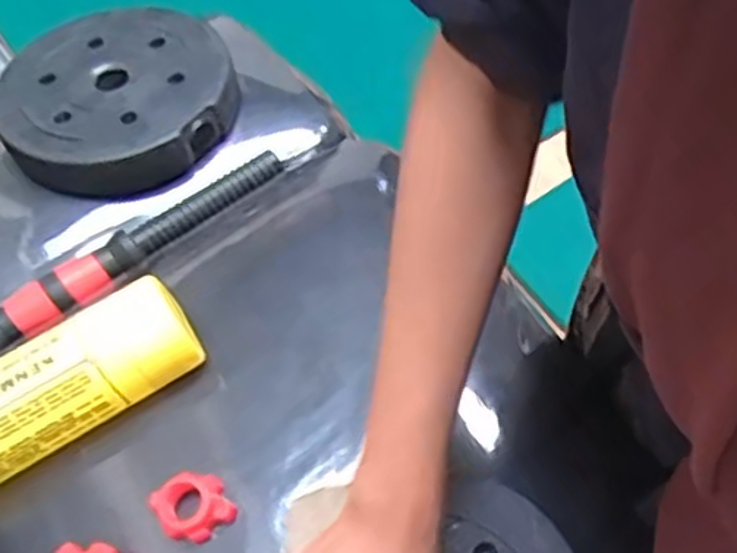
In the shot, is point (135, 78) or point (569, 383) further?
point (135, 78)

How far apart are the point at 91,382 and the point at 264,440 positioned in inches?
4.23

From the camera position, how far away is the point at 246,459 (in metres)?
0.540

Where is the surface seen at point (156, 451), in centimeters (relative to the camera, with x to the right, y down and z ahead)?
(-13.0, 10.8, 55.1)

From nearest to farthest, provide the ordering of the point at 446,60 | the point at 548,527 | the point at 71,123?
the point at 446,60 < the point at 548,527 < the point at 71,123

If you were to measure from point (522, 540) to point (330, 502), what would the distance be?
11.3 centimetres

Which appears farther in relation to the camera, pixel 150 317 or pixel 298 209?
pixel 298 209

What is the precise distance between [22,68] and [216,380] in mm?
317

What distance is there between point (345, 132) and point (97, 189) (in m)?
0.206

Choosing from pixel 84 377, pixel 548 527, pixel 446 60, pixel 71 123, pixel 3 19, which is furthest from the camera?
pixel 3 19

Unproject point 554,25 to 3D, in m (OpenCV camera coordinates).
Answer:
(0.069, -0.092, 0.315)

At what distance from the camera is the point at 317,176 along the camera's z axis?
700 millimetres

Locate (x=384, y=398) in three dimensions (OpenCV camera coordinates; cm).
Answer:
(0.8, 5.6, 39.7)

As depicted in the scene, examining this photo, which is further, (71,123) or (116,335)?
(71,123)

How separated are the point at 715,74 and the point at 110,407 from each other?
0.453 meters

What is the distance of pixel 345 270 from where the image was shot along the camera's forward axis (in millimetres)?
611

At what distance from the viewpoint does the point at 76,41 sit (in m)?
0.742

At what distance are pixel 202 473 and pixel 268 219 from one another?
224 millimetres

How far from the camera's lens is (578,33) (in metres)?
0.277

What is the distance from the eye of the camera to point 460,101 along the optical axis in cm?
35.4

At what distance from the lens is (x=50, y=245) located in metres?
0.730

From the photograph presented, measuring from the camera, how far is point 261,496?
53.5 cm

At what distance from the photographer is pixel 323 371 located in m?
0.563
